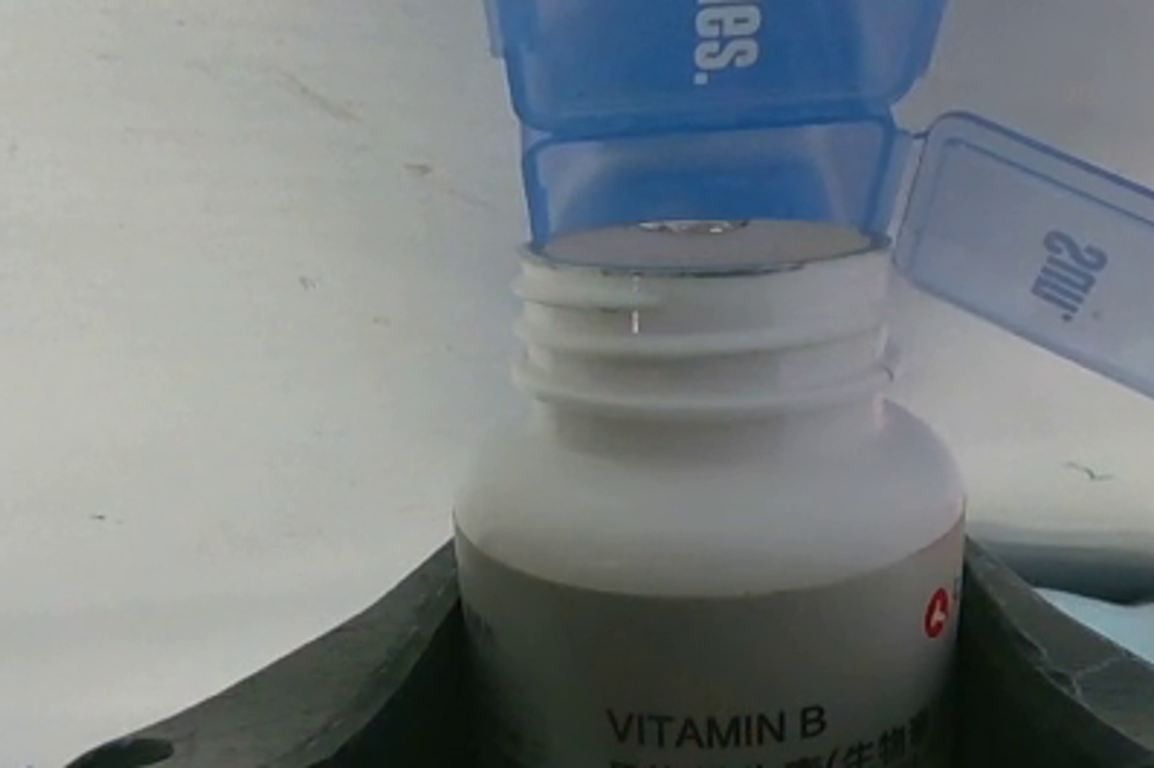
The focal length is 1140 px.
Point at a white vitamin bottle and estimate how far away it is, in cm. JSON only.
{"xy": [711, 543], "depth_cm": 9.0}
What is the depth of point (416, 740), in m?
0.094
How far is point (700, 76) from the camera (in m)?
0.102
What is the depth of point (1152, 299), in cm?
11.5
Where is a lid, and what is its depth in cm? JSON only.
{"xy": [1117, 276], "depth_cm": 11.5}
